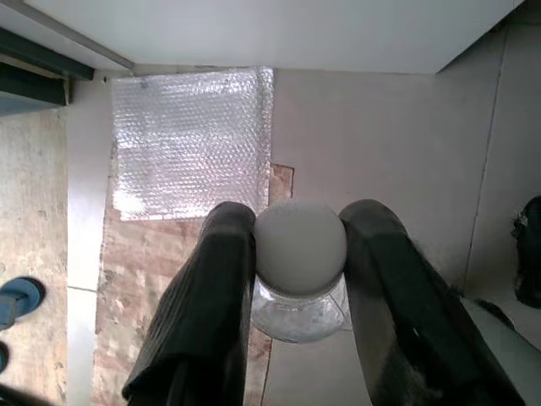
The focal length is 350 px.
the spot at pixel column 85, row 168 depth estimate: 72 centimeters
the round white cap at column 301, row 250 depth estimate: 9 centimeters
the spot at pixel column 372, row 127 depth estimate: 62 centimeters
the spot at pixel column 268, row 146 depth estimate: 65 centimeters
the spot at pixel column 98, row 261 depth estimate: 74 centimeters
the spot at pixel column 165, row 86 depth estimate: 66 centimeters
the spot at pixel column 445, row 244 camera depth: 63 centimeters
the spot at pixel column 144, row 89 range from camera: 67 centimeters
